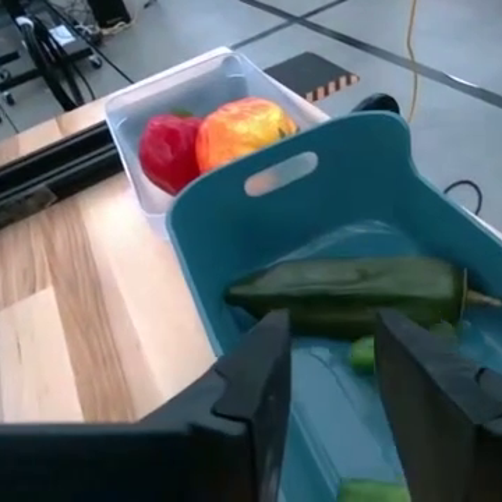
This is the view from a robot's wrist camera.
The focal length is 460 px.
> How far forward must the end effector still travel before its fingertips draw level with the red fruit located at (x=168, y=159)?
22.9 cm.
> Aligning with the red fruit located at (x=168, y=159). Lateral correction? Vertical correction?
Left: 9.9 cm, up: 0.5 cm.
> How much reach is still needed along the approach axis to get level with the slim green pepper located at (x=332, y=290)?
12.4 cm.
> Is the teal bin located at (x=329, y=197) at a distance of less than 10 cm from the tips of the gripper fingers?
No.
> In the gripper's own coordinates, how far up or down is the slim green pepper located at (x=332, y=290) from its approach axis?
Down: 4.8 cm.
